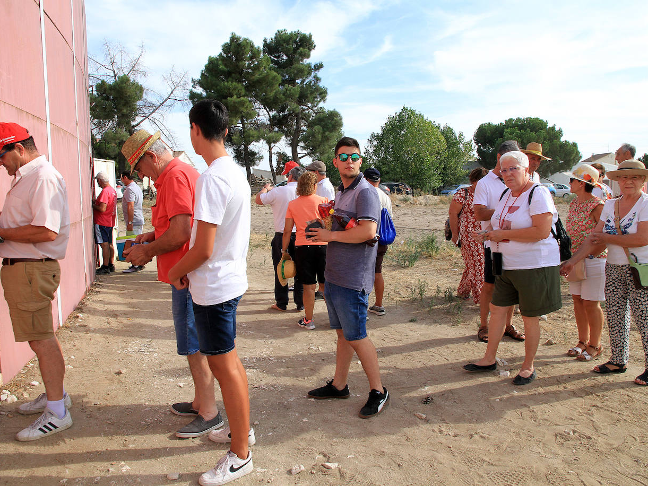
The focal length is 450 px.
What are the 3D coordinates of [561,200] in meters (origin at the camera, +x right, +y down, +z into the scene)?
(15.14, -2.69, 28.88)

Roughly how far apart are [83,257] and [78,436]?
3.94 m

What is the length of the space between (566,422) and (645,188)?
93.8 inches

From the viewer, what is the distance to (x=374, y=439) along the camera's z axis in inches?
121

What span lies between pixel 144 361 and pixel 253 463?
2.08 metres

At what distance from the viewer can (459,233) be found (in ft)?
19.1

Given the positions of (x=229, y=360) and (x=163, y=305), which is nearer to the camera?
(x=229, y=360)

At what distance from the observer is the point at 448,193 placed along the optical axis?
3909 centimetres

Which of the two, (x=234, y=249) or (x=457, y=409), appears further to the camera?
(x=457, y=409)

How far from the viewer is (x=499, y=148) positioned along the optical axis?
4.81m

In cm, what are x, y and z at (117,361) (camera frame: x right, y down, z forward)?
(-199, 114, 432)

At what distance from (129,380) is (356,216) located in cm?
248

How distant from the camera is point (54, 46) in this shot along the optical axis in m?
5.19

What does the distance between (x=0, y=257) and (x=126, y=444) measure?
163cm

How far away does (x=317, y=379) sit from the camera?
13.4 feet

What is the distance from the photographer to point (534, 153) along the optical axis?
4.78m

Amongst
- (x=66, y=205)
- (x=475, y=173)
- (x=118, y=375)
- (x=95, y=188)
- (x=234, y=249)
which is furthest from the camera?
(x=95, y=188)

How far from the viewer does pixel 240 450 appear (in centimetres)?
256

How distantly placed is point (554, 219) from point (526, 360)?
124 cm

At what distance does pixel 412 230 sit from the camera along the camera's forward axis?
53.5 feet

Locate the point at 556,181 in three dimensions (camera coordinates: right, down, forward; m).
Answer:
(31.19, -8.30, 60.86)

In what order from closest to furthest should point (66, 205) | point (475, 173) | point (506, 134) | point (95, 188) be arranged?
1. point (66, 205)
2. point (475, 173)
3. point (95, 188)
4. point (506, 134)

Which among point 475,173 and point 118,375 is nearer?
point 118,375
